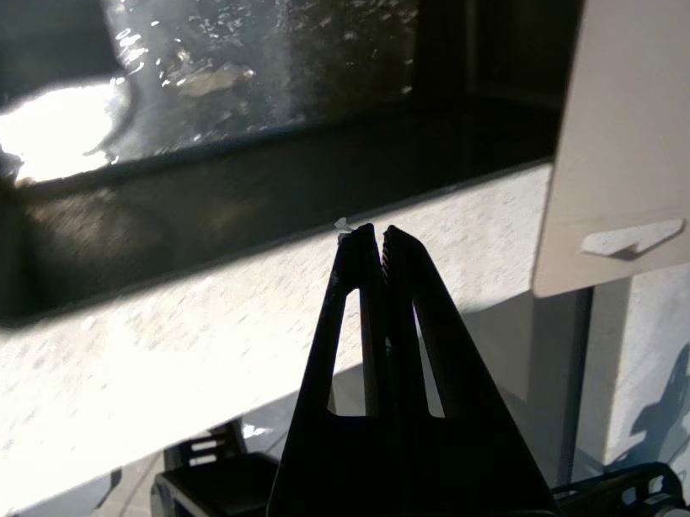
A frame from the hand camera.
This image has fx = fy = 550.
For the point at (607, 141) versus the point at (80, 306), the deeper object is the point at (607, 141).
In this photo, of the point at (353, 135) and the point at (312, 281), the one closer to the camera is the point at (312, 281).
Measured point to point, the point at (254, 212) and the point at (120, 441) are 16 centimeters apart.
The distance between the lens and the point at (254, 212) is 36 centimeters.
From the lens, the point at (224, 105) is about 49 centimeters away.
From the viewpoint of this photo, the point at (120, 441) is 30 centimeters away.
